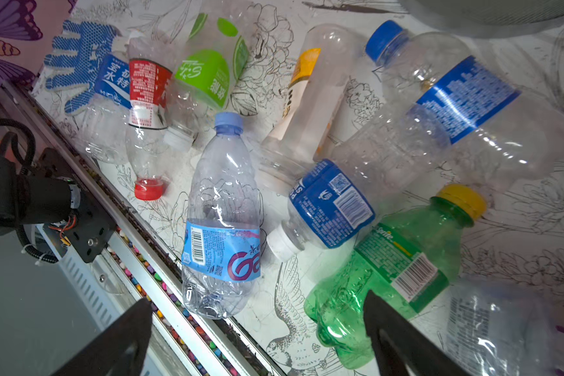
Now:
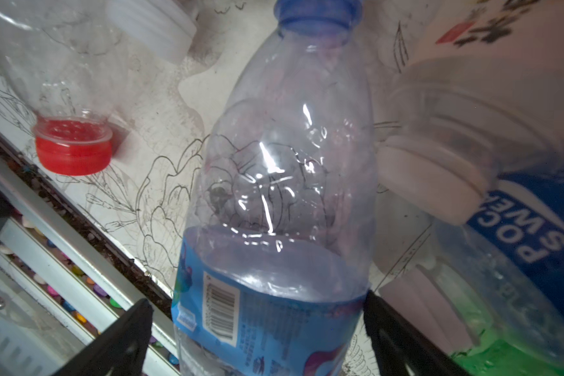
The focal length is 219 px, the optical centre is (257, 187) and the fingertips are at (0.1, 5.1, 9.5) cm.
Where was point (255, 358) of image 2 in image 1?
[210, 267]
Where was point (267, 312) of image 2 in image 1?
[212, 239]
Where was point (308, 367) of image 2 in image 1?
[230, 262]
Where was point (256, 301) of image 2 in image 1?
[208, 233]
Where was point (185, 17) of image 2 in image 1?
[187, 137]
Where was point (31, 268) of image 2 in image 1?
[120, 258]
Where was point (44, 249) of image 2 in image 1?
[128, 247]
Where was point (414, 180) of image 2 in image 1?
[268, 182]
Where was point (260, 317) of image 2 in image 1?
[211, 243]
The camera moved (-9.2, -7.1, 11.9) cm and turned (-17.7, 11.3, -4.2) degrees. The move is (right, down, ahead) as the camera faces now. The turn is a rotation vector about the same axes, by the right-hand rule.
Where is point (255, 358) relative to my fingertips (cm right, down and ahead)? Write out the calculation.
Match in image 1: (210, 267)
Lens distortion: small
With the camera's turn undone = (210, 267) rotated by (17.7, -11.3, 4.2) degrees = (163, 193)
Parallax in y = 193 − 358 = -165 px
Pixels from centre = 193 − 187 = 6 px
Depth = (focal length × move down − pixels from centre × move ahead) ÷ parallax = (219 × (-7.1) − 6 × 11.9) ÷ (-165) = (-1554.9 − 71.4) ÷ (-165) = -1626.3 ÷ (-165) = 9.9 cm
Right of the camera ≈ -0.1 cm
Down from the camera ≈ 7.3 cm
From the fingertips = (right, down, depth) − fingertips = (-0.1, 7.3, 9.9) − (0.1, 5.1, 9.5) = (-0.2, 2.2, 0.4) cm
Between the fingers? no
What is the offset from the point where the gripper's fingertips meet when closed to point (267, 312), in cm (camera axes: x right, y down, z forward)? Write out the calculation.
Match in image 1: (212, 239)
Lens distortion: small
With the camera's turn undone = (212, 239) rotated by (17.7, -11.3, 4.2) degrees = (164, 166)
Parallax in y = 166 − 312 = -146 px
Pixels from centre = 166 − 187 = -21 px
Depth = (focal length × move down − pixels from centre × move ahead) ÷ parallax = (219 × (-7.1) − (-21) × 11.9) ÷ (-146) = (-1554.9 − (-249.9)) ÷ (-146) = -1305 ÷ (-146) = 8.9 cm
Right of the camera ≈ 0.4 cm
Down from the camera ≈ 4.8 cm
From the fingertips = (right, down, depth) − fingertips = (0.4, 4.8, 8.9) − (0.1, 5.1, 9.5) = (0.3, -0.3, -0.6) cm
Between the fingers? yes
